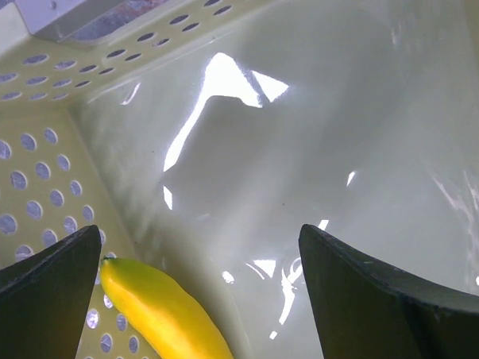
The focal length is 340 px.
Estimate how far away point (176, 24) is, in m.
0.136
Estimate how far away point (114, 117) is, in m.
0.186
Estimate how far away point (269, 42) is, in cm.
15.7
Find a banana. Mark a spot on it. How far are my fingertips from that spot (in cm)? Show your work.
Where the fingertips would meet: at (199, 234), depth ≈ 14.9 cm
Banana: at (167, 315), depth ≈ 17.1 cm
Forward = object depth − fingertip depth = 17.1 − 14.9 = 2.2 cm
Right of the fingertips ≈ -1.7 cm
Down from the fingertips ≈ 4.3 cm
Total distance = √(forward² + right² + down²) = √(2.2² + (-1.7)² + 4.3²) = 5.1 cm
